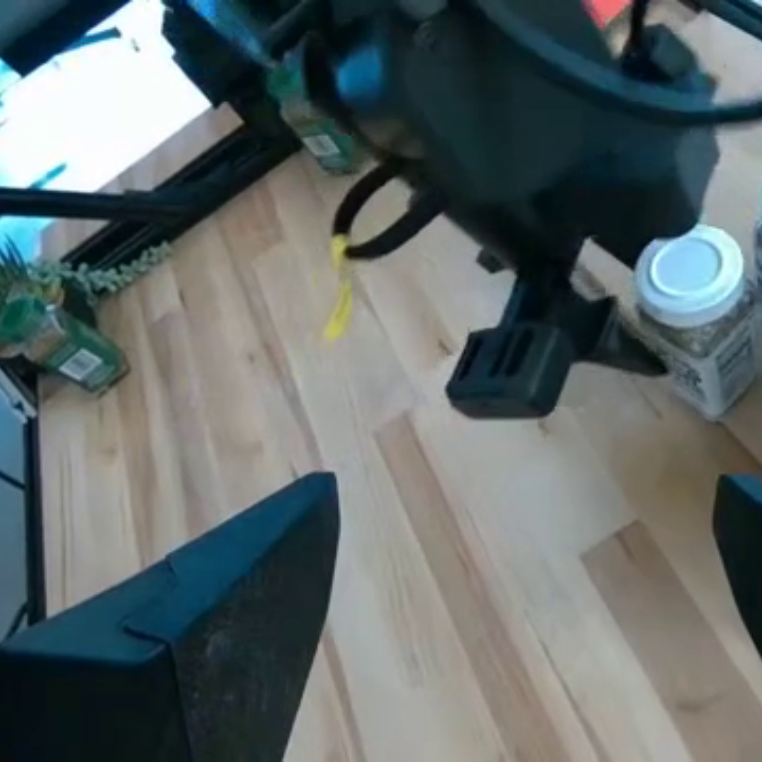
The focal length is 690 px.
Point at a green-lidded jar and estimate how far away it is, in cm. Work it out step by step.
Pixel: (60, 341)
Opposite edges: (46, 370), (75, 321)
Apparent size = sqrt((75 - 46)^2 + (370 - 321)^2) = 57 px
True size: about 5.1 cm
Distance from the camera = focal length * true size / apparent size = 690 * 5.1 / 57 = 61.7 cm
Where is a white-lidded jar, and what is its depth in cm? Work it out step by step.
Pixel: (695, 295)
Opposite edges: (646, 340), (753, 306)
Apparent size = sqrt((753 - 646)^2 + (340 - 306)^2) = 112 px
True size: about 4.9 cm
Distance from the camera = focal length * true size / apparent size = 690 * 4.9 / 112 = 30.2 cm
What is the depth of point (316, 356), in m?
0.568
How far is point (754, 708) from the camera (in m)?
0.339
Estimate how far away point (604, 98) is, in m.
0.184
